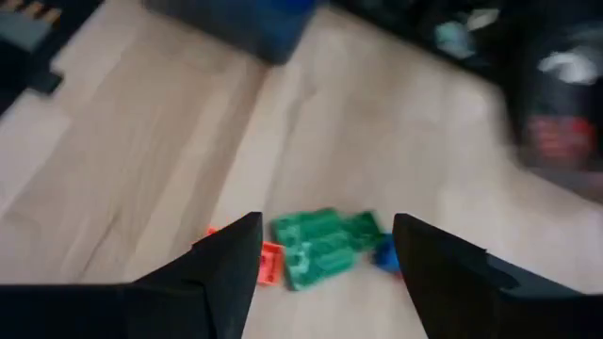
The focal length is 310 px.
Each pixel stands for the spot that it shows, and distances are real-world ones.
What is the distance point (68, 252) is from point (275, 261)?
0.517 ft

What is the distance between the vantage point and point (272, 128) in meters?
0.32

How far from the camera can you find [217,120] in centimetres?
30.4

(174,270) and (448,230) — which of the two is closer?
(174,270)

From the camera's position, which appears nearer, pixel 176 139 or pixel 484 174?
pixel 176 139

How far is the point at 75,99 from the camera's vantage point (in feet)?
0.88

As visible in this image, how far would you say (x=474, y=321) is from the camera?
65 millimetres

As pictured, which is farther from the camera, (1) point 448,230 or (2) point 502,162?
(2) point 502,162

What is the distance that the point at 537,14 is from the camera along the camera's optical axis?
0.18m

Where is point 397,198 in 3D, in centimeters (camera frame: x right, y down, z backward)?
(10.5, 3.1, -33.8)

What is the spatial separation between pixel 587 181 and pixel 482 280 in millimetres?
507

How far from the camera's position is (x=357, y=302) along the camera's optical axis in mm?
282

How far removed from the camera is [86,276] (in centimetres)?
22.5

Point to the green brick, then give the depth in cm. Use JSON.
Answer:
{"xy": [316, 247], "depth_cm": 26.8}

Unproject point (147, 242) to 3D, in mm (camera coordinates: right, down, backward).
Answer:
(-127, 58, -246)

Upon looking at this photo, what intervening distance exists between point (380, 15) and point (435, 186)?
0.813 ft

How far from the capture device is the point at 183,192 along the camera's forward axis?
0.27 m

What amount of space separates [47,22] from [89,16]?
3.5 cm
